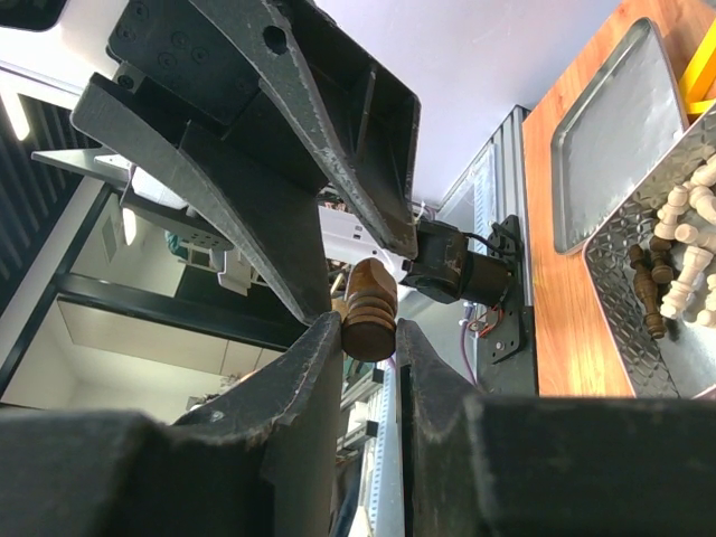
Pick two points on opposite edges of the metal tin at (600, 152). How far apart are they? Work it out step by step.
Real span ≈ 19.3 cm
Opposite edges: (552, 217), (668, 64)
Apparent span = √((668 - 552)² + (217 - 64)²) = 192 px
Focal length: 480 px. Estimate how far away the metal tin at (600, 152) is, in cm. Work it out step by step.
Distance from the camera = focal length · real span / apparent span = 480 · 19.3 / 192 = 48.2 cm
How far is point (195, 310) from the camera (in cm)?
436.3
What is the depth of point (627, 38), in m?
0.487
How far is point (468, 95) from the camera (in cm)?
75.7
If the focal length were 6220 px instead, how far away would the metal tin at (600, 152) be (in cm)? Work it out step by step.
Distance from the camera = focal length · real span / apparent span = 6220 · 19.3 / 192 = 625.2 cm
